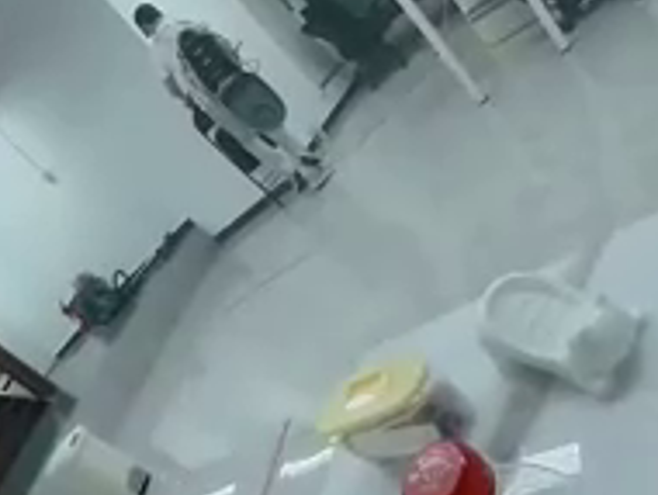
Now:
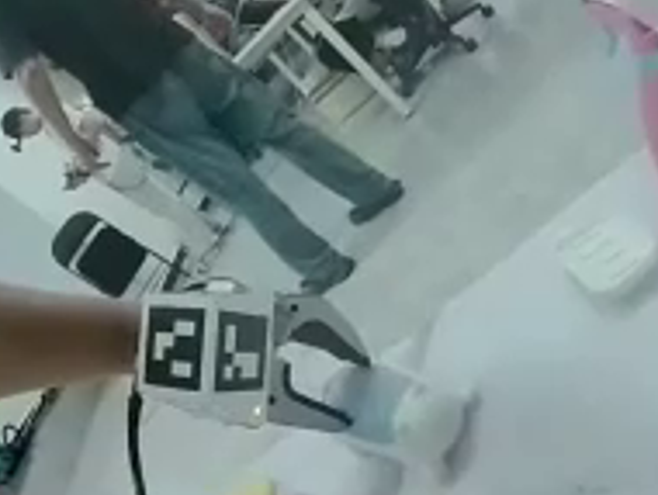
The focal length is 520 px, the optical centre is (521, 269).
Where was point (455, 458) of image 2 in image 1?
[624, 375]
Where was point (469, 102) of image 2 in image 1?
[630, 47]
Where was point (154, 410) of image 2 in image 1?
[269, 283]
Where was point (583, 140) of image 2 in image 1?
out of view
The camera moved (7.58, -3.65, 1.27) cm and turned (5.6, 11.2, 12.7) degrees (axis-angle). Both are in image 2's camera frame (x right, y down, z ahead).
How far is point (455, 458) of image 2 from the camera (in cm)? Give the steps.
Same point in image 1: (624, 375)
Lens distortion: too large to triangulate
Depth by eye ≈ 44.1 cm
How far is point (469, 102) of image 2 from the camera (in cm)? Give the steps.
Same point in image 1: (630, 47)
Lens distortion: too large to triangulate
Depth by eye ≈ 208.3 cm
